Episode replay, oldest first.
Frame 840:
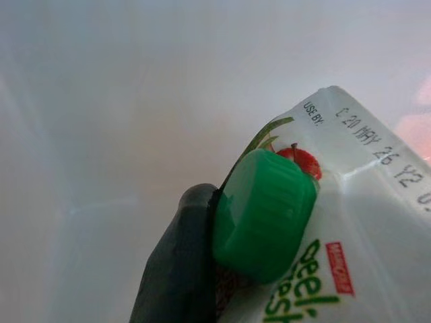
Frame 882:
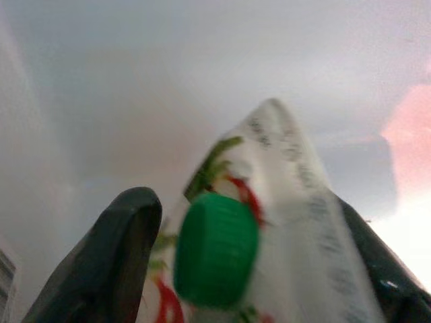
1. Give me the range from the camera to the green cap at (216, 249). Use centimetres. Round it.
6 centimetres
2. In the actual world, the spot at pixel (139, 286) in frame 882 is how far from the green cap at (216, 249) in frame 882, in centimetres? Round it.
3 centimetres
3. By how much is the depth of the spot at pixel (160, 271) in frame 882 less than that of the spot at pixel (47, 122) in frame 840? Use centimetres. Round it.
7 centimetres
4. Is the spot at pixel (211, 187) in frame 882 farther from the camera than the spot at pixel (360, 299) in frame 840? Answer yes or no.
Yes
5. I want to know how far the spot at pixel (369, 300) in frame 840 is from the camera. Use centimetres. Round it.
6 centimetres
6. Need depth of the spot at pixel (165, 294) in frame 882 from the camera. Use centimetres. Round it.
8 centimetres
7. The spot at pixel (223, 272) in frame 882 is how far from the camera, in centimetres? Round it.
6 centimetres
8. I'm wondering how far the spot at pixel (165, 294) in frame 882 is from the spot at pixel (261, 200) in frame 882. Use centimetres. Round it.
4 centimetres
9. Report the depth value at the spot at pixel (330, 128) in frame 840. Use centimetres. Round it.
7 centimetres
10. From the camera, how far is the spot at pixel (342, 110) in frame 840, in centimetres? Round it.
7 centimetres
